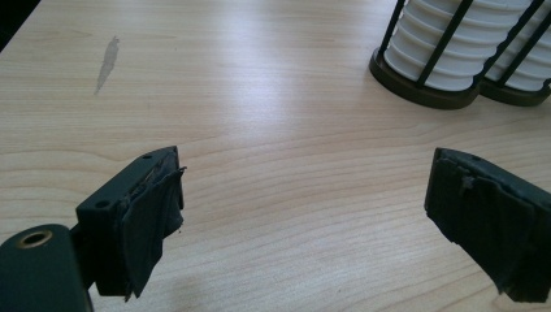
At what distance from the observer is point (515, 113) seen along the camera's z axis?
0.894ft

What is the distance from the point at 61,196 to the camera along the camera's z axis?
13.9cm

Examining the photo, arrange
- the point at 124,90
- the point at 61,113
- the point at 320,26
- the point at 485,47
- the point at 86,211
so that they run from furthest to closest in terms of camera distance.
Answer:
the point at 320,26 > the point at 485,47 > the point at 124,90 > the point at 61,113 > the point at 86,211

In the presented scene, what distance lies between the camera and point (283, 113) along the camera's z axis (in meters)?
0.214

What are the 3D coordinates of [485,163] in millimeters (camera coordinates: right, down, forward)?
(61, 2, 81)

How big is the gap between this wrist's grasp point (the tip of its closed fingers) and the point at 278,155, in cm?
7.0

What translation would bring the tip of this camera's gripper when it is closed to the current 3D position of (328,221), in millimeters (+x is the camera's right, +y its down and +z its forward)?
(19, 28, 39)

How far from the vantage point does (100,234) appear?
6.3 cm

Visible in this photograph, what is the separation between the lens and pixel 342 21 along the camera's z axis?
14.98 inches

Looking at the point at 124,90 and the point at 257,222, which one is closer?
the point at 257,222

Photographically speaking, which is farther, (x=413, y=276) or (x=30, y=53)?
(x=30, y=53)

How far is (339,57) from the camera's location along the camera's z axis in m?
0.299

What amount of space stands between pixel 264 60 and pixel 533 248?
0.244m

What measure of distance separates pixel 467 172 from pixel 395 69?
21.0cm

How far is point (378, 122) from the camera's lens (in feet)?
0.739

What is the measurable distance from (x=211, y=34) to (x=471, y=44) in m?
0.235

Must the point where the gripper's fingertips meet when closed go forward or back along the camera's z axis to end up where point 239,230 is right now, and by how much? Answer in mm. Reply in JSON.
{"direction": "forward", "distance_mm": 28}

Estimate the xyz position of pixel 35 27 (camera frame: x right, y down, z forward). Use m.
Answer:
(-0.209, -0.112, 0.245)

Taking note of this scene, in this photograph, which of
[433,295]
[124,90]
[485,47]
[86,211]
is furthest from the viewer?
[485,47]

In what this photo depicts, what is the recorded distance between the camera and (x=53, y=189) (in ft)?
0.462

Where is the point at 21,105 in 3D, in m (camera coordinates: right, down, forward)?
(-0.161, -0.032, 0.177)

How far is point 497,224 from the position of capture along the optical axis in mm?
70

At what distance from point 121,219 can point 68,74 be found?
0.654 feet

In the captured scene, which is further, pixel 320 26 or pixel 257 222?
pixel 320 26

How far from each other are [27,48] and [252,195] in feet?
0.726

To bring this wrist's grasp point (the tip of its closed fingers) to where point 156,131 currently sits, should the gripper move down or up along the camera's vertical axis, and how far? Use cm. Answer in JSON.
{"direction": "up", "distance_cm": 2.3}
